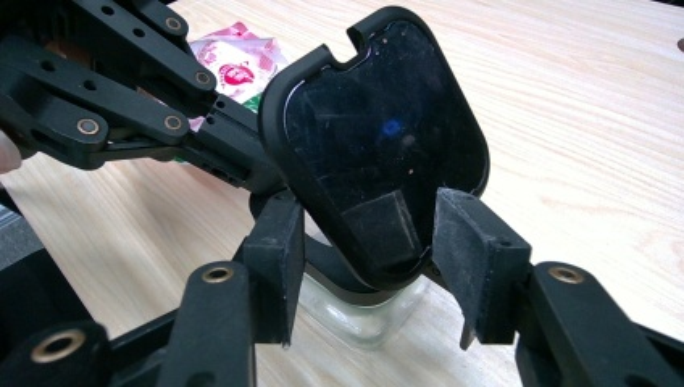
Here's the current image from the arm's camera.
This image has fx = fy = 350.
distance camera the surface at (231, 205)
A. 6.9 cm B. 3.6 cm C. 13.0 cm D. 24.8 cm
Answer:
D
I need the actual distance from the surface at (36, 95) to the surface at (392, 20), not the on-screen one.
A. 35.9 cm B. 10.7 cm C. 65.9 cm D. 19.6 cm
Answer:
B
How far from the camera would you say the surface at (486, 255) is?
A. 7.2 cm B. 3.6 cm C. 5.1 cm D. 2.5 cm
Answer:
A
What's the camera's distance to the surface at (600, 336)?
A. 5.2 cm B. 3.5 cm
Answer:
A
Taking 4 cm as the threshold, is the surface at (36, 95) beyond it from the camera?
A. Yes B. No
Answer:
A
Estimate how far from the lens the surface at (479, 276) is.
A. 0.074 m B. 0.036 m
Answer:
A
